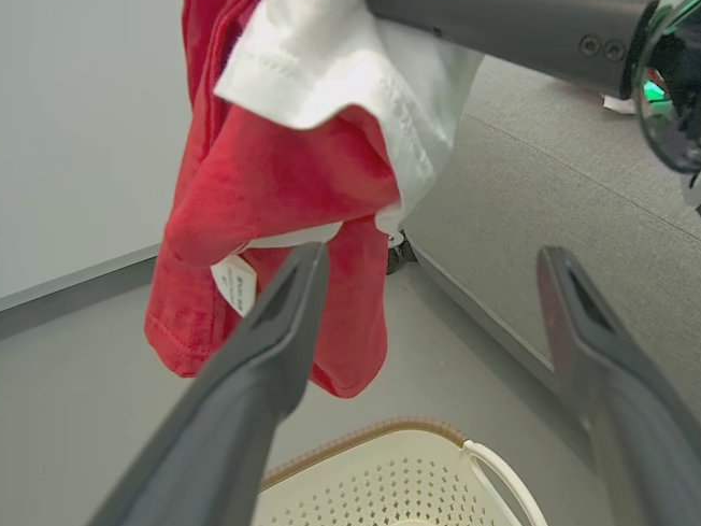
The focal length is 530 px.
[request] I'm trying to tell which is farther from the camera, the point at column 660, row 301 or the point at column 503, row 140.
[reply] The point at column 503, row 140.
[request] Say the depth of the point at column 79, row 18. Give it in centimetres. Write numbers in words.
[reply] Sixty-five centimetres.
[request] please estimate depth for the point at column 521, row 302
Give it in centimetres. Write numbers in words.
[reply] Fifty-six centimetres.
